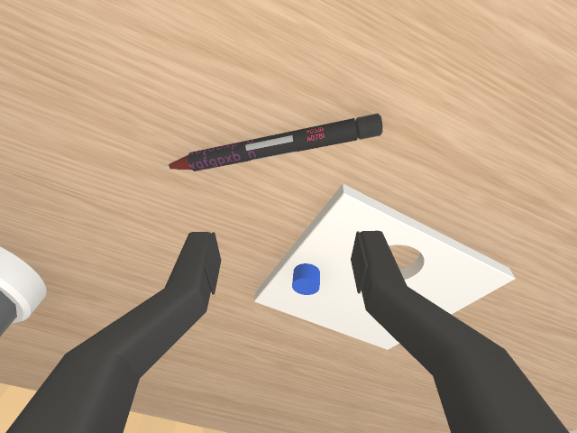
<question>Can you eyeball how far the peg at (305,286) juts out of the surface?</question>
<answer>~1.1 cm</answer>
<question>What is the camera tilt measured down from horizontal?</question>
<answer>~48°</answer>
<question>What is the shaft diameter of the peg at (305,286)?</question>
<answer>~1.6 cm</answer>
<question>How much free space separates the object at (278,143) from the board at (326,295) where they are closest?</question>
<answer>~2.4 cm</answer>
